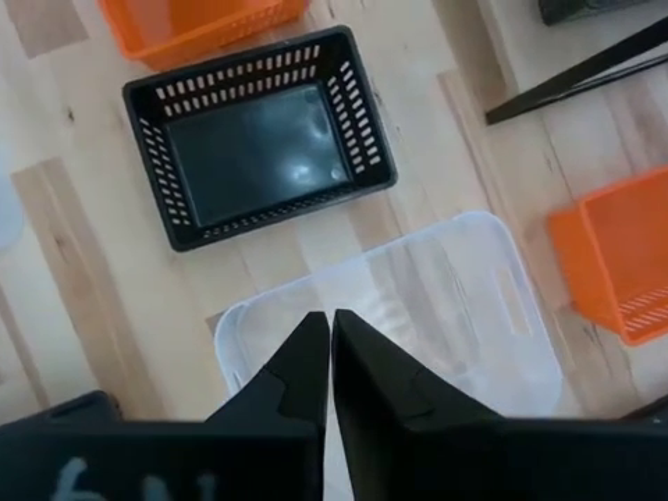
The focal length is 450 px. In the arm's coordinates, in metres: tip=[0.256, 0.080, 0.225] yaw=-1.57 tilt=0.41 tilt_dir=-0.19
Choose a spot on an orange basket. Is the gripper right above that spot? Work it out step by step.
Orange basket: at (638, 235)
Where the gripper would land: (274, 289)
Gap right in the picture ~ 0.307 m
Gap up in the picture ~ 0.046 m
Picture right, in the arm's axes = (cos(yaw), sin(yaw)) = (cos(-1.57), sin(-1.57)) = (0.001, -1.000)
Picture up, in the arm's axes = (-sin(yaw), cos(yaw)) = (1.000, 0.001)
Move = gap right * picture right + gap up * picture up = 0.307 * (0.001, -1.000) + 0.046 * (1.000, 0.001) = (0.046, -0.307) m
New position = tip + move = (0.256, 0.080) + (0.046, -0.307) = (0.302, -0.227) m
Distance to move = sqrt(0.046**2 + (-0.307)**2) = 0.310 m
Lined up (within 0.02 m)? 0.310 >= 0.02, so no
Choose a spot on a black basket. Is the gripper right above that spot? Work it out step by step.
Black basket: at (258, 127)
Where the gripper would land: (274, 289)
Gap right in the picture ~ -0.013 m
Gap up in the picture ~ 0.124 m
Picture right, in the arm's axes = (cos(yaw), sin(yaw)) = (cos(-1.57), sin(-1.57)) = (0.001, -1.000)
Picture up, in the arm's axes = (-sin(yaw), cos(yaw)) = (1.000, 0.001)
Move = gap right * picture right + gap up * picture up = -0.013 * (0.001, -1.000) + 0.124 * (1.000, 0.001) = (0.124, 0.013) m
New position = tip + move = (0.256, 0.080) + (0.124, 0.013) = (0.380, 0.093) m
Distance to move = sqrt(0.124**2 + 0.013**2) = 0.125 m
Lined up (within 0.02 m)? 0.125 >= 0.02, so no
